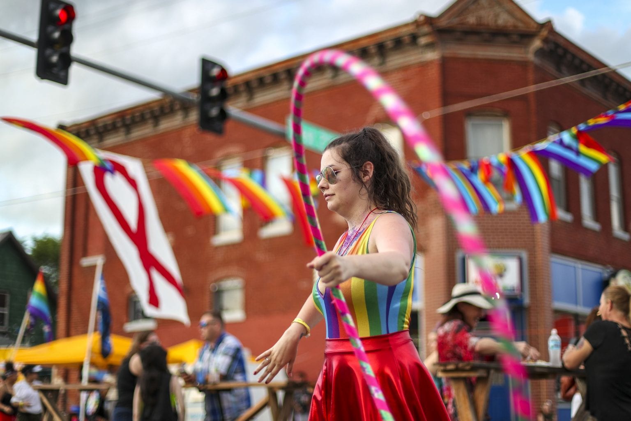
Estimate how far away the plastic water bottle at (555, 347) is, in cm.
686.7
